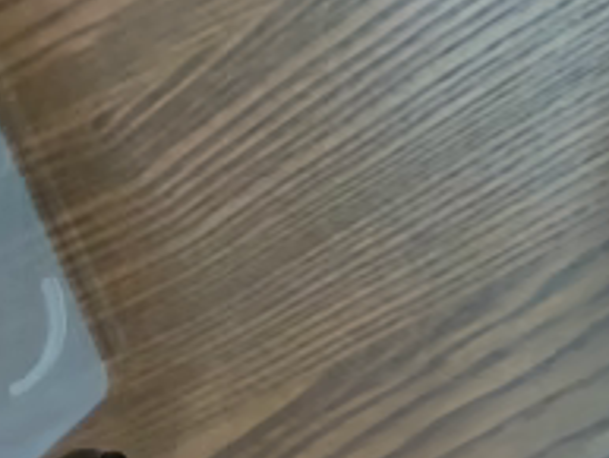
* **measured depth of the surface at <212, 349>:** 300 millimetres
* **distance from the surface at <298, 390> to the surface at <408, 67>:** 95 millimetres
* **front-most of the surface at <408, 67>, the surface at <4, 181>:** the surface at <408, 67>
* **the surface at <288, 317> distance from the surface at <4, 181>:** 89 millimetres
